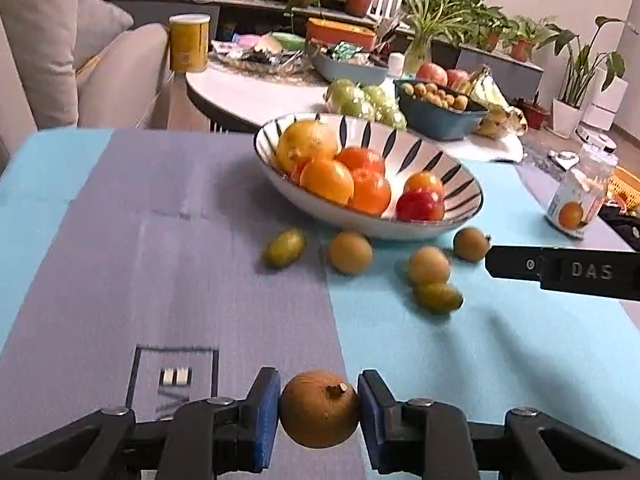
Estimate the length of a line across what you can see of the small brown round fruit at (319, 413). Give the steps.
Actual size: about 2.4 cm
Endpoints: (319, 369), (319, 448)
Apparent size = 448 - 369 = 79 px
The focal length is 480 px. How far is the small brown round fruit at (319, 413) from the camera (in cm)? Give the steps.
Depth = focal length * actual size / apparent size = 480 * 2.4 / 79 = 14.6 cm
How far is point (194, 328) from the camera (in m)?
0.236
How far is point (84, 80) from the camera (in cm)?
65.9
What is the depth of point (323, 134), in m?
0.354
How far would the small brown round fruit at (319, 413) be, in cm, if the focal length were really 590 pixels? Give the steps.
Depth = focal length * actual size / apparent size = 590 * 2.4 / 79 = 17.9 cm
